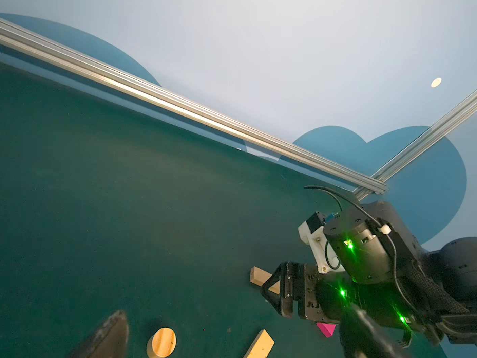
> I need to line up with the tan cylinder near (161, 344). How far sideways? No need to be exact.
0.08 metres to the left
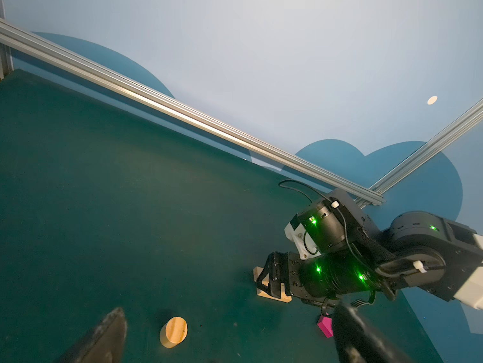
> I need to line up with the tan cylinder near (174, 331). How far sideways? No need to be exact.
0.07 metres to the left
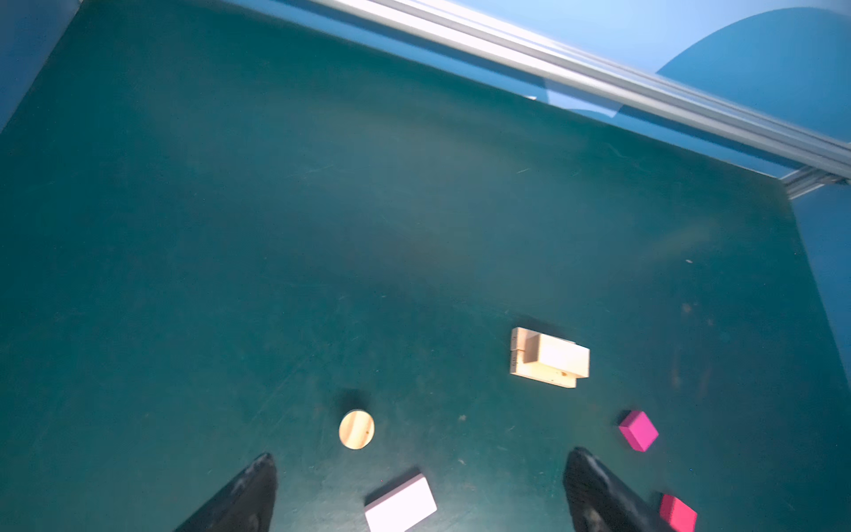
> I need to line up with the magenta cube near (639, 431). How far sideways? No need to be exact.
0.26 metres to the right
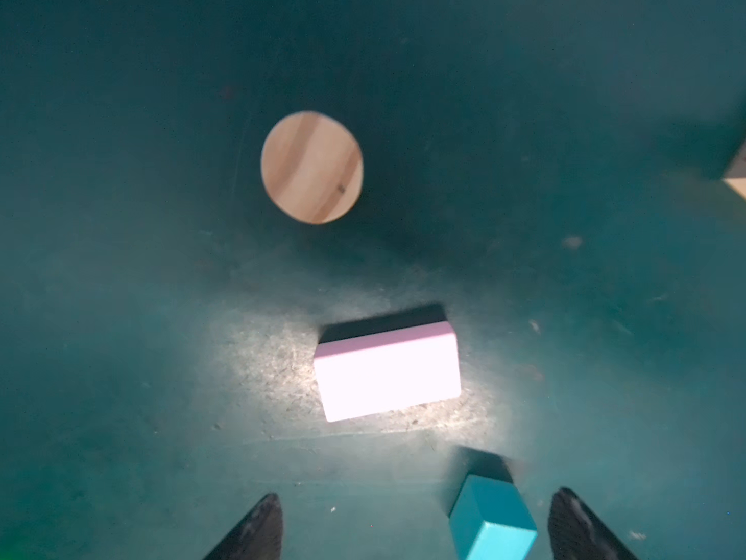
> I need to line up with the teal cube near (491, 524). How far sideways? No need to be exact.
0.04 metres to the right
